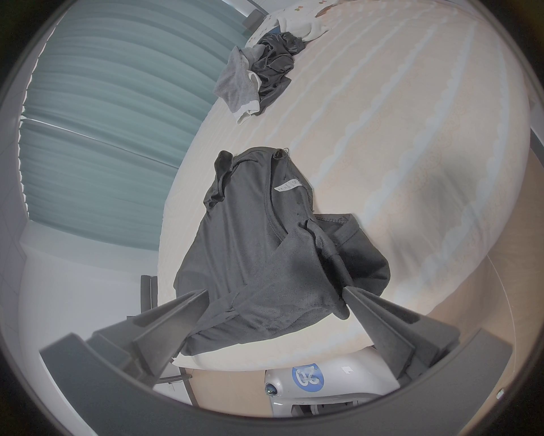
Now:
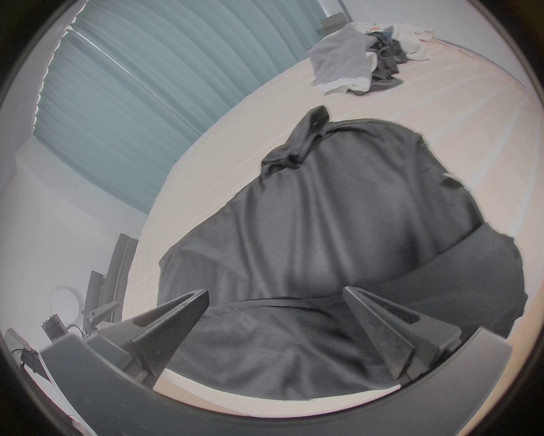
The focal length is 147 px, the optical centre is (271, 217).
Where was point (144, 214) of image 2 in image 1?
[155, 251]
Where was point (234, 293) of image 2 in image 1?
[209, 289]
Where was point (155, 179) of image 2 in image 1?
[155, 218]
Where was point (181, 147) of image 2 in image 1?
[167, 184]
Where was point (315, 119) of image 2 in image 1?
[220, 163]
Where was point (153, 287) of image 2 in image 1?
hidden
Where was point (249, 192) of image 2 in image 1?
[204, 224]
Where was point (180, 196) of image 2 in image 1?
[174, 232]
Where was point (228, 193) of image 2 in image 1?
[197, 225]
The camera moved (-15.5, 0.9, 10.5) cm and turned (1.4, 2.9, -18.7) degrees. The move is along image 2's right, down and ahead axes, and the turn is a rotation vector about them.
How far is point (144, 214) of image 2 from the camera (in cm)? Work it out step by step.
Match in image 1: (155, 251)
Lens distortion: too large to triangulate
Depth ~ 195.1 cm
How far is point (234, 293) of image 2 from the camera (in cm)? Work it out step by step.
Match in image 1: (209, 289)
Lens distortion: too large to triangulate
Depth ~ 18.9 cm
